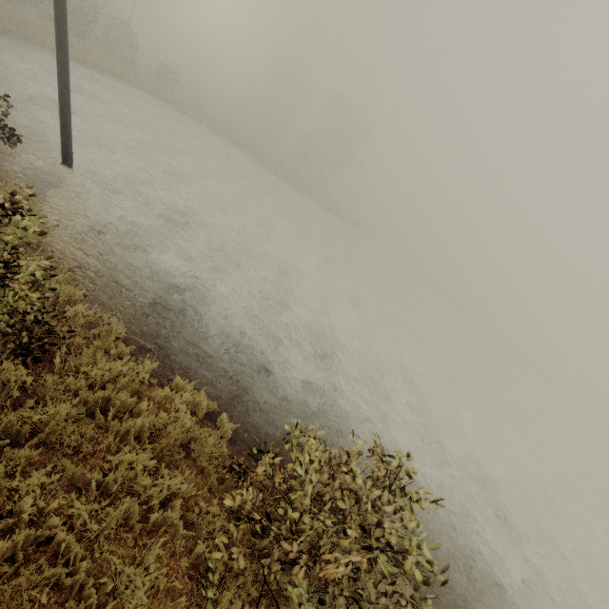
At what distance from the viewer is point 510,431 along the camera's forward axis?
17859mm

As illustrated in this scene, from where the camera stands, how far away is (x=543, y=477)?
15211 mm

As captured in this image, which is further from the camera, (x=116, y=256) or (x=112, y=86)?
(x=112, y=86)

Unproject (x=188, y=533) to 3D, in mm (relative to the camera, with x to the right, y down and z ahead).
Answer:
(-1462, 2895, 3852)

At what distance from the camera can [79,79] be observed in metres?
17.3

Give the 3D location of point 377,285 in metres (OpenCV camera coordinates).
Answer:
(6.17, -1.57, 25.83)

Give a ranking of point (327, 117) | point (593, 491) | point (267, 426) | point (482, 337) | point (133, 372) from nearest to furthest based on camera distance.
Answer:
point (133, 372) < point (267, 426) < point (593, 491) < point (482, 337) < point (327, 117)

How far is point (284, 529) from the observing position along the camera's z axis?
11.1ft

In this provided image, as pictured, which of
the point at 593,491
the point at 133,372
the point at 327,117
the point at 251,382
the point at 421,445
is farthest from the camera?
the point at 327,117

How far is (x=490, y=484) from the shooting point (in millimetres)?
10703

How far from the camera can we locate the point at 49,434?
3775 millimetres

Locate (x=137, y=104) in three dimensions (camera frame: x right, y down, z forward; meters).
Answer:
(-11.90, -14.28, 21.70)

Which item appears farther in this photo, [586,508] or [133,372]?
[586,508]

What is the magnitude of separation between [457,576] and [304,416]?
14.6 feet

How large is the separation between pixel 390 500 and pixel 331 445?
3669 mm

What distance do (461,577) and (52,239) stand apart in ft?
36.9

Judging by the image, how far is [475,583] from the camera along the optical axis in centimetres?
648

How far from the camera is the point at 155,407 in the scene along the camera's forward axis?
504cm

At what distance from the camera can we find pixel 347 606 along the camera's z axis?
299 cm

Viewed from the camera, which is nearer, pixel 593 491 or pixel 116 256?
pixel 116 256
